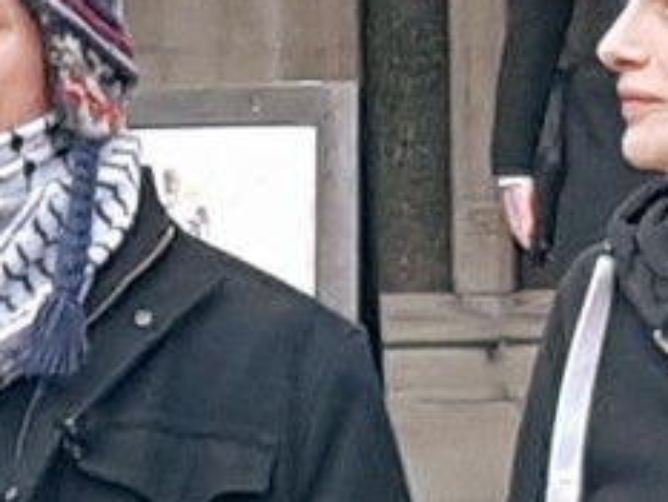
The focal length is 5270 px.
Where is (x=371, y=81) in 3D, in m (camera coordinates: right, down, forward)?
(0.09, -0.40, 12.44)

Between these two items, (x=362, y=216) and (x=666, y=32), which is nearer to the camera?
(x=666, y=32)

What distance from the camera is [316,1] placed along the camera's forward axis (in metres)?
12.9

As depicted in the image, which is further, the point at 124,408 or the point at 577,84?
the point at 577,84

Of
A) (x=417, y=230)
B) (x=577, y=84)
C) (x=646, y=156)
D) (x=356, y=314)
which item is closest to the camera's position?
(x=646, y=156)

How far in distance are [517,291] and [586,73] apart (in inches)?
163

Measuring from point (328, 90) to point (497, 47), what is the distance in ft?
19.7

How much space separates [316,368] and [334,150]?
2.27 metres

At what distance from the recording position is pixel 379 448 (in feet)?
14.6

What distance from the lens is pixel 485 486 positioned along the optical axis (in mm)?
11986

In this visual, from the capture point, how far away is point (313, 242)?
6771mm

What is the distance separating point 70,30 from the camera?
14.5 ft

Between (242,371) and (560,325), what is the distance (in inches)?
13.1

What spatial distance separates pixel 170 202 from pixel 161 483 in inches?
101

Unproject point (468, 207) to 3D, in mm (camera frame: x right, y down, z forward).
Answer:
(326, -104, 12778)

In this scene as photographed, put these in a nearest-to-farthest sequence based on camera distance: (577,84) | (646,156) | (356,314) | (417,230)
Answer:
(646,156)
(356,314)
(577,84)
(417,230)

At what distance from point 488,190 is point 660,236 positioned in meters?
8.55

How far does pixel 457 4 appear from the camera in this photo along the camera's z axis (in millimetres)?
12814

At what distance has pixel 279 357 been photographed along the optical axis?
446 centimetres

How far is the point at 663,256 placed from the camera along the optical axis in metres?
4.20

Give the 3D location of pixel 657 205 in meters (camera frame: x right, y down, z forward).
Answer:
(0.26, -0.04, 4.32)

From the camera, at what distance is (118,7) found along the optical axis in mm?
4530

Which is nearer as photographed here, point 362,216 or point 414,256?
point 362,216
